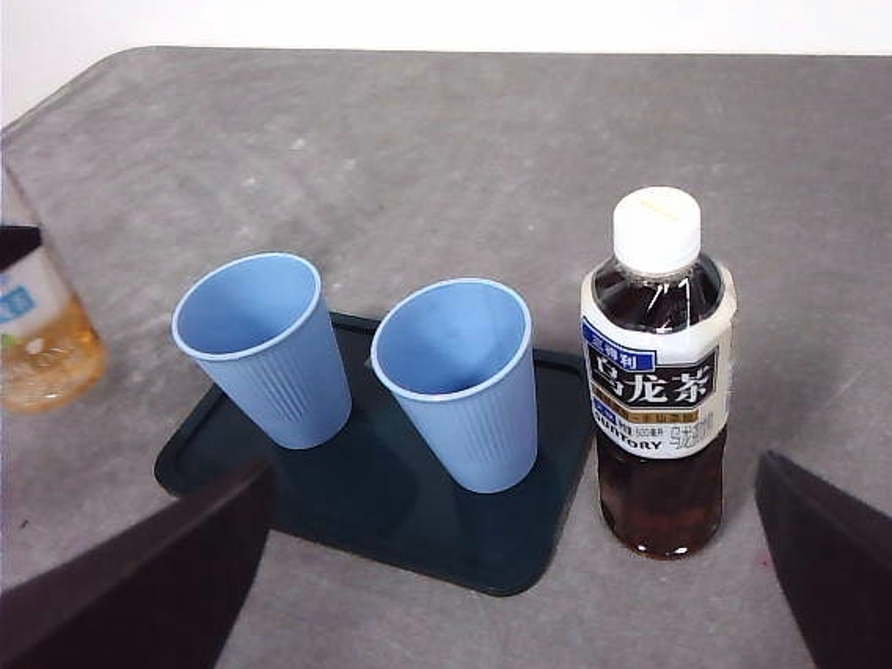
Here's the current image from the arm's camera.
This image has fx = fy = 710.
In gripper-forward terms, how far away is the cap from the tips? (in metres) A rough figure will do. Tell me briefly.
Still 0.14 m.
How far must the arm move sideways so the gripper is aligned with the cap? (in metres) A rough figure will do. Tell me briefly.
Approximately 0.05 m to the right.
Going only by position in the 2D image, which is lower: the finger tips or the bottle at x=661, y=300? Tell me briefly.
In the 2D image, the finger tips appear lower than the bottle at x=661, y=300.
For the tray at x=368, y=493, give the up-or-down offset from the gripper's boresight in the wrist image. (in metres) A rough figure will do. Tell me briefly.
Offset is 0.18 m down.
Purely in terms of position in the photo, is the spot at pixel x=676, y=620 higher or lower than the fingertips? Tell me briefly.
In the photo, the spot at pixel x=676, y=620 appears lower than the fingertips.
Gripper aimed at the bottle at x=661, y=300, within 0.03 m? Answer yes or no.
no
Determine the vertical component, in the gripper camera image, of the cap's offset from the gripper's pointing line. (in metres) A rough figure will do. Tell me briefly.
Looks like 0.01 m up.
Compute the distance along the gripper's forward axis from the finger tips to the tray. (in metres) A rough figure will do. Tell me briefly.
Roughly 0.25 m ahead of the tips.
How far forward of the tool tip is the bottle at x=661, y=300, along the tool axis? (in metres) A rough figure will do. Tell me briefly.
0.14 m along the approach axis.
